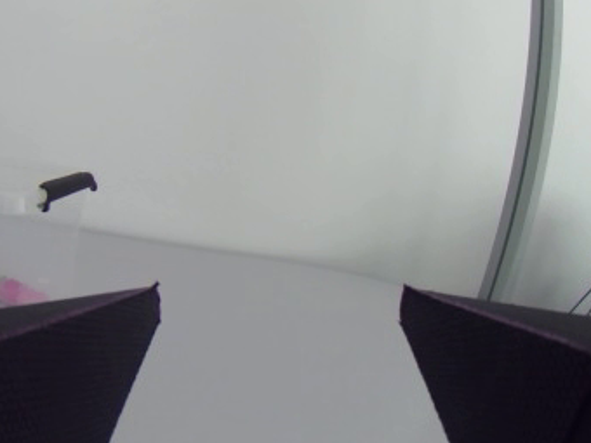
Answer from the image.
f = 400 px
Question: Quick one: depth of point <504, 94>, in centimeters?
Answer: approx. 84.2cm

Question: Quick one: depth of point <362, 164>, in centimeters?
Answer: approx. 82.0cm

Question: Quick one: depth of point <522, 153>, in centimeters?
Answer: approx. 64.9cm

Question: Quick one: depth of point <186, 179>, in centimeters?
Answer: approx. 76.2cm

